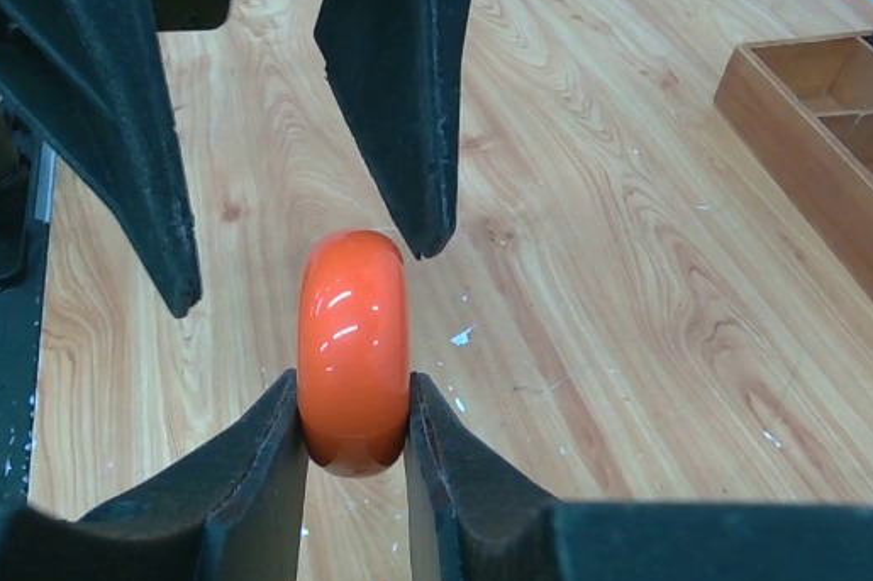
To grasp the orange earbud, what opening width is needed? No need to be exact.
approximately 0.02 meters
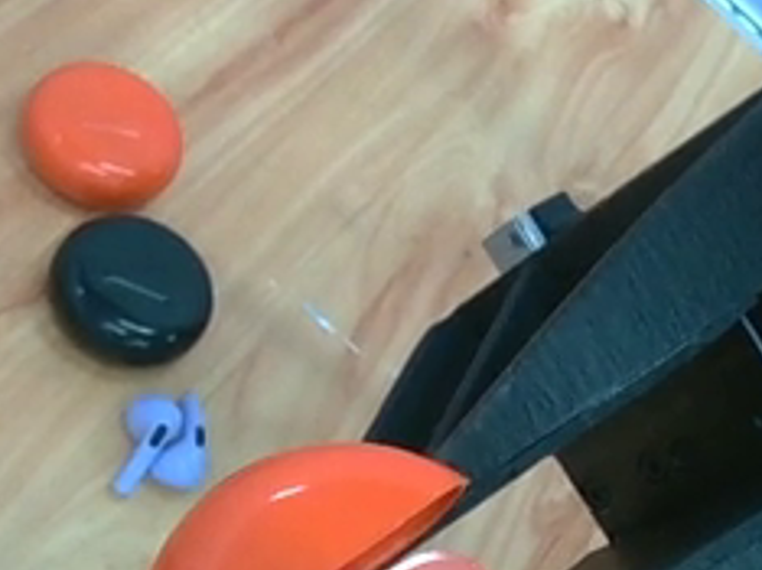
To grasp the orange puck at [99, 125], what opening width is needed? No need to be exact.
approximately 0.05 meters
